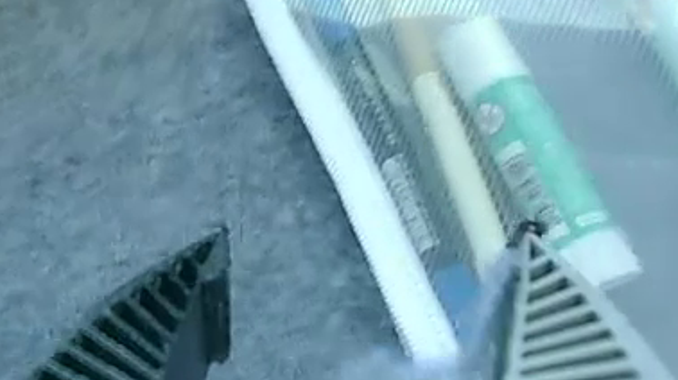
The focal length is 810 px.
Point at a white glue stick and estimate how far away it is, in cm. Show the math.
Position in the image: (555, 194)
Endpoints: (458, 23), (605, 282)
Size in pixels = √((605 - 458)² + (282 - 23)²) = 298 px
Actual size ≈ 8.5 cm
Depth = focal length × actual size / size in pixels = 810 × 8.5 / 298 = 23.1 cm
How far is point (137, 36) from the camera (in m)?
0.280
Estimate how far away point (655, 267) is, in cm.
20.9
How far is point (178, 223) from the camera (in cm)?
25.0
